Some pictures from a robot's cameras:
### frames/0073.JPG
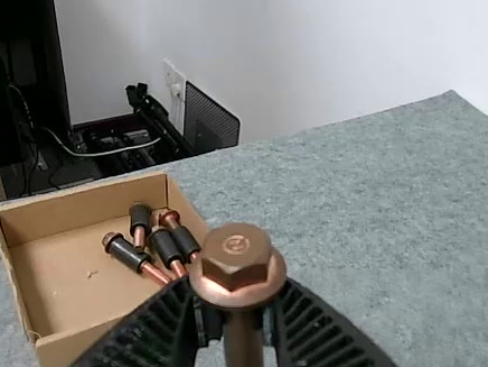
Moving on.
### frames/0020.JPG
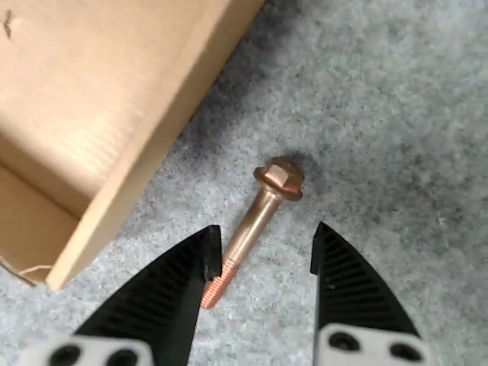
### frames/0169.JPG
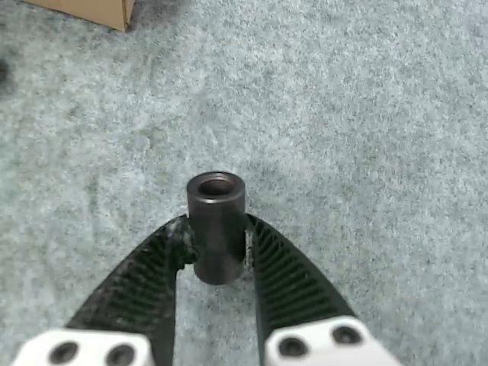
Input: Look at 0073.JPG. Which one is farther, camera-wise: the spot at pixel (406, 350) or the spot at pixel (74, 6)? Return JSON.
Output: {"answer": "spot at pixel (74, 6)"}
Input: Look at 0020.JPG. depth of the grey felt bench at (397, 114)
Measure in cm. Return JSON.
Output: {"answer_cm": 13.0}
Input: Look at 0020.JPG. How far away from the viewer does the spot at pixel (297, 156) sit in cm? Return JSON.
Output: {"answer_cm": 14.1}
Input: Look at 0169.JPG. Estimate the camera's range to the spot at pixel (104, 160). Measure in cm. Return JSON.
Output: {"answer_cm": 15.1}
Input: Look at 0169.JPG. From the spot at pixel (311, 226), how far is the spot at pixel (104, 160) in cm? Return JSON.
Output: {"answer_cm": 10.2}
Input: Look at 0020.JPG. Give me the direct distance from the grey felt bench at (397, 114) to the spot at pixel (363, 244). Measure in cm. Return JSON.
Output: {"answer_cm": 5.4}
